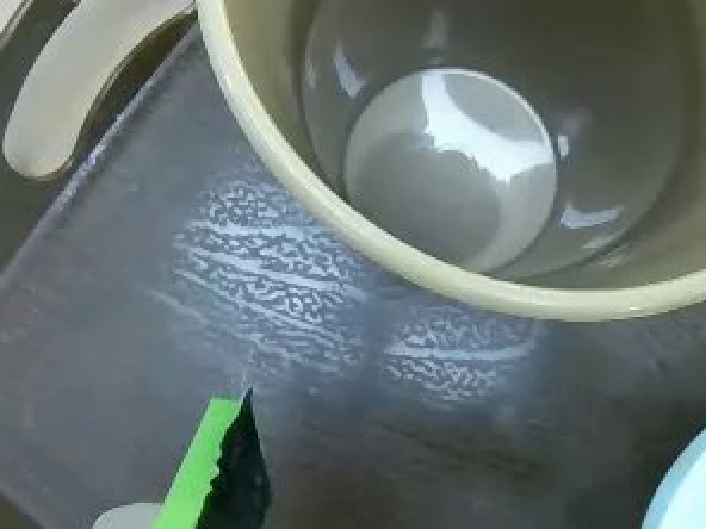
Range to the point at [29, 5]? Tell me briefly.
The depth is 22.1 centimetres.
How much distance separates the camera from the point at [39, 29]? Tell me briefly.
The point at [39, 29] sits about 22.6 centimetres away.
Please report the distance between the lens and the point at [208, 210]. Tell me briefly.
Close to 25.2 centimetres.
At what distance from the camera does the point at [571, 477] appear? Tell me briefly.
Close to 24.5 centimetres.
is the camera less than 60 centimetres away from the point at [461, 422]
yes
